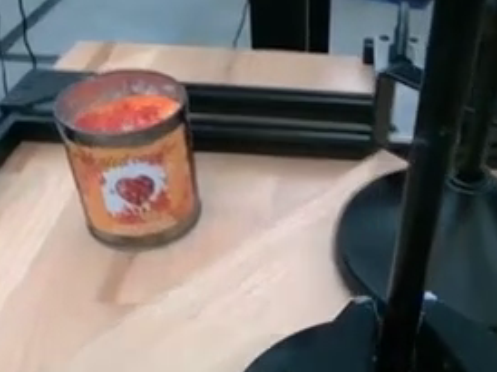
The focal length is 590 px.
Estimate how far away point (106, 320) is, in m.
0.333
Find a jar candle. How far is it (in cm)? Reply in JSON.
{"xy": [127, 156], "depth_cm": 33.3}
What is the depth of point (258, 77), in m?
0.547
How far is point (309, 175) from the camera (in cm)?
44.2
